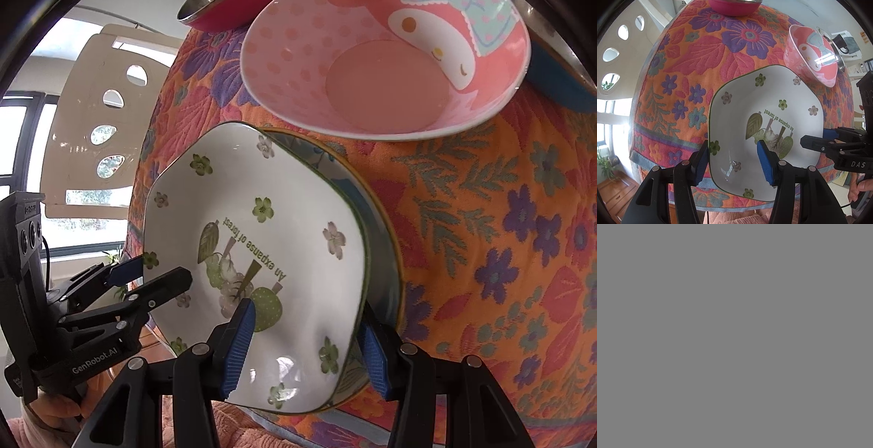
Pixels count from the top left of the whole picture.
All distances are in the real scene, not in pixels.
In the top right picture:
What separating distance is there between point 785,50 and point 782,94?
9.1 cm

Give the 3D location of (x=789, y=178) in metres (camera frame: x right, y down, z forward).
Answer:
(0.037, 0.042, 0.054)

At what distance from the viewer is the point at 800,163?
138mm

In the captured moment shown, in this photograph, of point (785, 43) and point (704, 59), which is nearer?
point (704, 59)

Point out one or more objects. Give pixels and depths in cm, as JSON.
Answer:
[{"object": "pink cartoon bowl", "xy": [812, 55], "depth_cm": 16.5}, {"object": "floral orange cloth", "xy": [694, 72], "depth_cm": 14.2}]

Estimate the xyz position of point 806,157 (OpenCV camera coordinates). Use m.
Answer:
(0.121, 0.072, 0.137)

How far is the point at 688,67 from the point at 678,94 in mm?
44

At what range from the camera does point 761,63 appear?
16.3 centimetres

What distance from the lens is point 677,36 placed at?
0.136 metres

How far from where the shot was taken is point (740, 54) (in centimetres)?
15.7

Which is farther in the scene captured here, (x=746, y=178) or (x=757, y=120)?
(x=757, y=120)

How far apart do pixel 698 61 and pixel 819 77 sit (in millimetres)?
240

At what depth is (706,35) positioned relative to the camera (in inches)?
5.81

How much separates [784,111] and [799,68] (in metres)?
0.076

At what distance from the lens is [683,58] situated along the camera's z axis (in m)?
0.139

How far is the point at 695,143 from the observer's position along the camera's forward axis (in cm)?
13.8

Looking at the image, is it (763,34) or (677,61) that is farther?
(763,34)

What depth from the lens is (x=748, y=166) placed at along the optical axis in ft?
0.425
